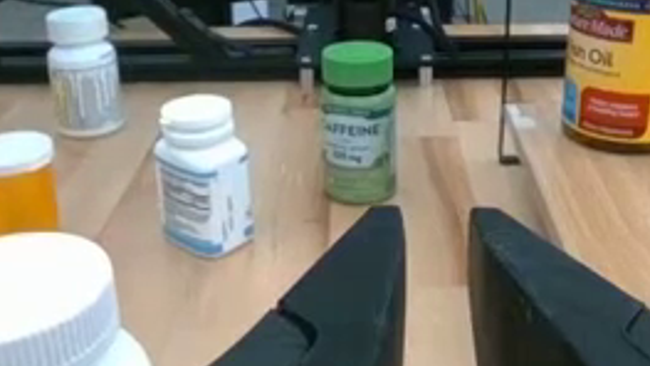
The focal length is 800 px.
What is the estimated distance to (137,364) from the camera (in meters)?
0.23

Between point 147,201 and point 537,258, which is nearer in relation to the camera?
point 537,258

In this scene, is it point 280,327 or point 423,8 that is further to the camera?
point 423,8

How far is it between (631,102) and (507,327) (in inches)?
15.73

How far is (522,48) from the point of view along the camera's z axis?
763 millimetres

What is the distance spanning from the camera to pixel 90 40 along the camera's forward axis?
611mm

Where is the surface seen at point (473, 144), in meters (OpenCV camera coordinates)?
(0.112, -0.029, 0.597)

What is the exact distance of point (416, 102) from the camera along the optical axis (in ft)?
2.23

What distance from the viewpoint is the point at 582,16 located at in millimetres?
452

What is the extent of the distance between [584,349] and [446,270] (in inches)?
15.11

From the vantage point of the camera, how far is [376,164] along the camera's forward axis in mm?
509

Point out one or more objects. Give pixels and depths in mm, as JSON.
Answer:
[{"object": "green-capped bottle", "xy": [354, 119], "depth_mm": 493}, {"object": "orange vial", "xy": [13, 184], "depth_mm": 439}]

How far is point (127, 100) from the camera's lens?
0.71 metres

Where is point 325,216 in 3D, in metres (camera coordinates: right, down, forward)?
(0.001, 0.020, 0.508)

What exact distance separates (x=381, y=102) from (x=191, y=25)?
1.018 feet

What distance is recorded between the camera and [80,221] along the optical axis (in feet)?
1.70

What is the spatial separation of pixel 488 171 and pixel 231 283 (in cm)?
20.6
